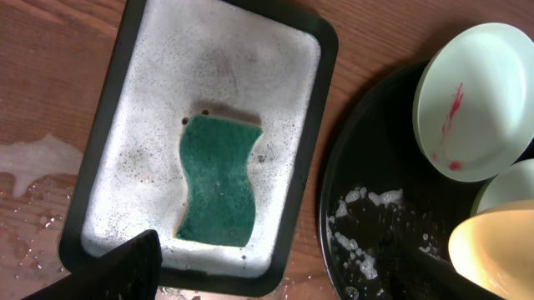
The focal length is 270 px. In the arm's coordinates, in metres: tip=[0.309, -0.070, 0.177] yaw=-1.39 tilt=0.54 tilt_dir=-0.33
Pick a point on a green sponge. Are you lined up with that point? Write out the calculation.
Green sponge: pixel (219, 179)
Where the gripper would land: (218, 189)
Gap right in the picture ≈ 0.000 m
Gap up in the picture ≈ 0.008 m
Picture right, in the arm's axes = (cos(yaw), sin(yaw)) = (cos(-1.39), sin(-1.39)) = (0.180, -0.984)
Picture up, in the arm's axes = (-sin(yaw), cos(yaw)) = (0.984, 0.180)
Move = gap right · picture right + gap up · picture up = 0.000 · (0.180, -0.984) + 0.008 · (0.984, 0.180) = (0.008, 0.001) m
Target = tip + move = (0.309, -0.070) + (0.008, 0.001) = (0.317, -0.069) m
Length of the move = √(0.008² + 0.001²) = 0.008 m
Lined up (within 0.02 m)? 0.008 < 0.02, so yes
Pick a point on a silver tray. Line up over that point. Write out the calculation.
Silver tray: pixel (133, 92)
Where the gripper would land: (218, 189)
Gap right in the picture ≈ -0.075 m
Gap up in the picture ≈ 0.086 m
Picture right, in the arm's axes = (cos(yaw), sin(yaw)) = (cos(-1.39), sin(-1.39)) = (0.180, -0.984)
Picture up, in the arm's axes = (-sin(yaw), cos(yaw)) = (0.984, 0.180)
Move = gap right · picture right + gap up · picture up = -0.075 · (0.180, -0.984) + 0.086 · (0.984, 0.180) = (0.071, 0.089) m
Target = tip + move = (0.309, -0.070) + (0.071, 0.089) = (0.380, 0.019) m
Length of the move = √(0.071² + 0.089²) = 0.114 m
Already lined up (within 0.02 m)? 0.114 ≥ 0.02, so no
